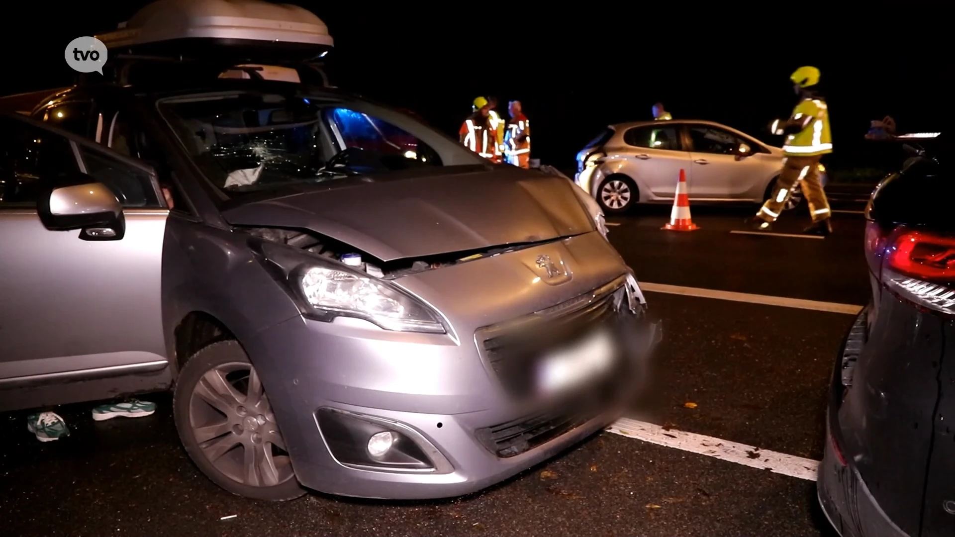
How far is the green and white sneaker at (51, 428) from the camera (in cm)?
410.9
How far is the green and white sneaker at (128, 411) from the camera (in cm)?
432.8
